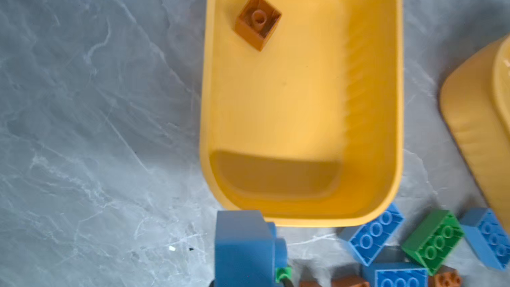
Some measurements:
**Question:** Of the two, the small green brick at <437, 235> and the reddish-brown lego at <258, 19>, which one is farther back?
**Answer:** the small green brick

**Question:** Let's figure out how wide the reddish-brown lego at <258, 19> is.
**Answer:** 3.4cm

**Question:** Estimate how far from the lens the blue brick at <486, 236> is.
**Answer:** 26.5cm

